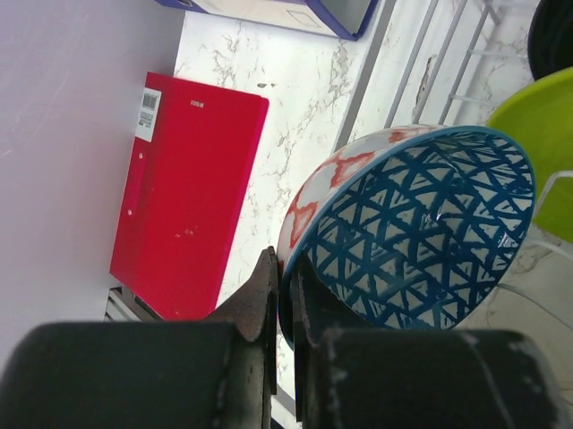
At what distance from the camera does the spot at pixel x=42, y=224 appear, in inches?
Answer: 18.4 inches.
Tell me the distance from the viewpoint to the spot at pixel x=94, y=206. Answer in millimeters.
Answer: 513 millimeters.
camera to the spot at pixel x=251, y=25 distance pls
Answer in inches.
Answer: 15.0 inches.
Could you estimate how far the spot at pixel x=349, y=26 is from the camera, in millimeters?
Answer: 284 millimeters.
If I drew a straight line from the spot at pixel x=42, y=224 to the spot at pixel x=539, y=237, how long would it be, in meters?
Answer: 0.552 meters.
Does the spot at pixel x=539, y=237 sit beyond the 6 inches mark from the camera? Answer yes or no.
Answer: Yes.
